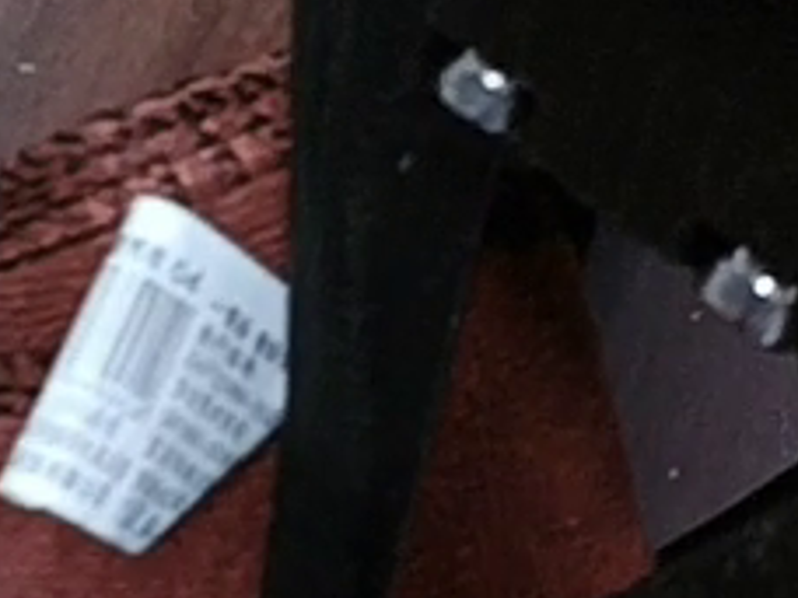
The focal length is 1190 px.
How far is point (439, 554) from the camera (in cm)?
9.7
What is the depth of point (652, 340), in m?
0.16
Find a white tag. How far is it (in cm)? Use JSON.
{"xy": [166, 389], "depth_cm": 9.7}
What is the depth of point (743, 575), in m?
0.07
